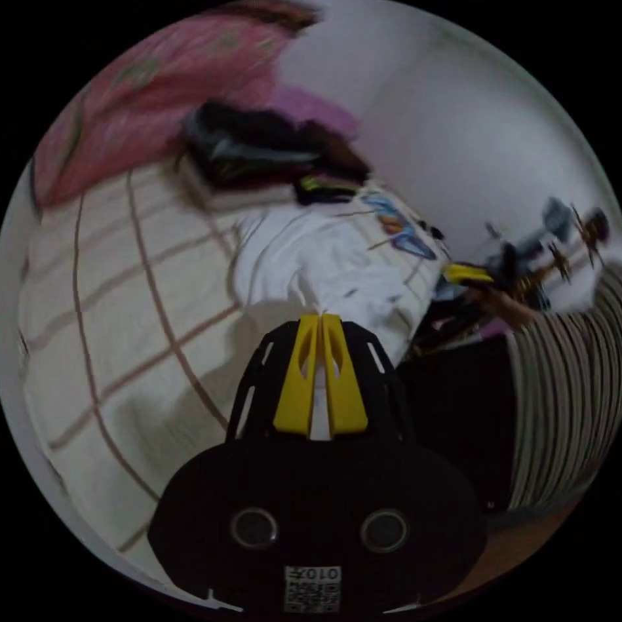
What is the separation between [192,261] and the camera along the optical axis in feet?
1.124

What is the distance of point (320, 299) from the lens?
43.2 centimetres

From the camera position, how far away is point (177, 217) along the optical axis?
37.5 cm

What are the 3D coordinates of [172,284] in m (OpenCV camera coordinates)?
(-0.273, -0.054, 0.304)

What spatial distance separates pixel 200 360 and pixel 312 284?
29.5 centimetres

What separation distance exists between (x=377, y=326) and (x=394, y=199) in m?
1.301

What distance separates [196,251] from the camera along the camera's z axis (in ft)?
1.176

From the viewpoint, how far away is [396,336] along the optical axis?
51.1 centimetres

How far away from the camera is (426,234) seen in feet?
3.975

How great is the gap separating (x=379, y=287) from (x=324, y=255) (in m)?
0.207

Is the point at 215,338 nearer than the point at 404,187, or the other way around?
the point at 215,338

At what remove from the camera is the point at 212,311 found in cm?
31.8

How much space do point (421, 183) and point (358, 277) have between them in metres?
1.465

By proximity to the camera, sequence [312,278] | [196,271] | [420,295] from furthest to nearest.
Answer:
[420,295] > [312,278] > [196,271]

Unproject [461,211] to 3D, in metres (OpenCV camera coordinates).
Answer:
(1.253, -0.850, 1.097)

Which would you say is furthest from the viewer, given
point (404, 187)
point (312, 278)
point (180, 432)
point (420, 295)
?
point (404, 187)

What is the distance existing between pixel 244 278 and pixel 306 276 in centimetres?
15.0

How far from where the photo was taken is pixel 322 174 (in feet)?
1.708

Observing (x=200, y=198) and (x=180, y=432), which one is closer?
(x=180, y=432)

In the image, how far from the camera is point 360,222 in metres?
0.749

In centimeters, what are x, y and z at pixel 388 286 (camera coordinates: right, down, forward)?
(26.7, -8.4, 59.7)

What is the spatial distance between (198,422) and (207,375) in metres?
0.081
